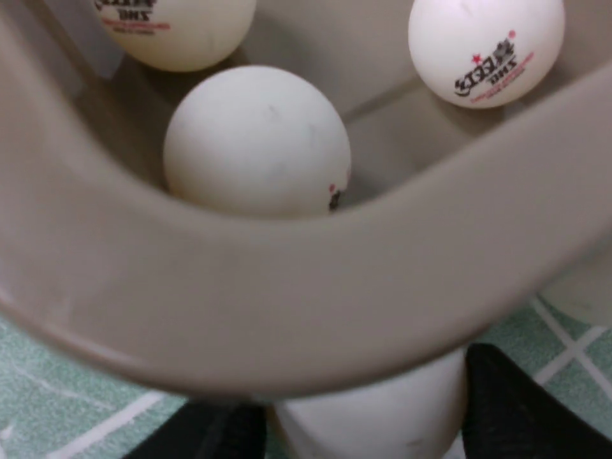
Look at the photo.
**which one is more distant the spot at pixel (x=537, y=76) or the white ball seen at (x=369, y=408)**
spot at pixel (x=537, y=76)

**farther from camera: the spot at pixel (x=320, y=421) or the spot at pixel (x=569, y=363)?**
spot at pixel (x=569, y=363)

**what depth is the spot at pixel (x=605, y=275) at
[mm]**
123

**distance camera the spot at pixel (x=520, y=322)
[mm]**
145

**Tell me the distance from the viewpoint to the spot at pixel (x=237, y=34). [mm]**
142

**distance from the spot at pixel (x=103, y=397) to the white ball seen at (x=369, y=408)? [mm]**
64

